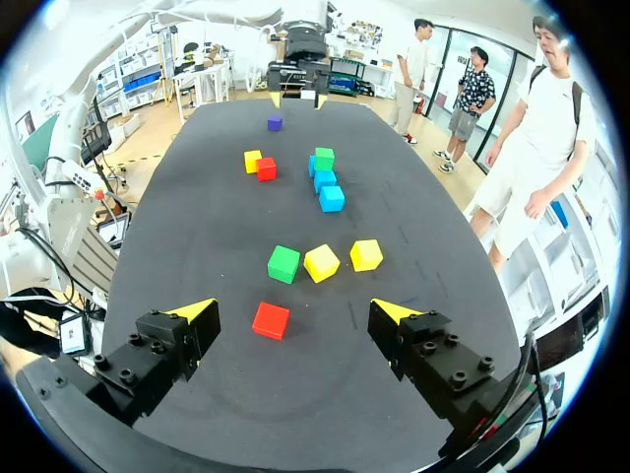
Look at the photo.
Depth estimate for the point at (x=232, y=81), please.
It's about 118.6in away.
Along the viewing direction, how far away is the point at (x=288, y=185)?
It's about 14.2in away.
For this image, determine the depth of the point at (x=242, y=289).
It's about 9.4in away.
Which of the point at (x=427, y=117) and the point at (x=223, y=145) is at the greater distance from the camera?
It's the point at (x=427, y=117).
If I'm looking through this camera, how far away is the point at (x=383, y=271)?
Roughly 10.6in.
How far does the camera sit from the point at (x=320, y=304)?
Around 9.2in.
Based on this photo, what's the distance between the point at (x=288, y=185) and the point at (x=223, y=145)?
8.4in
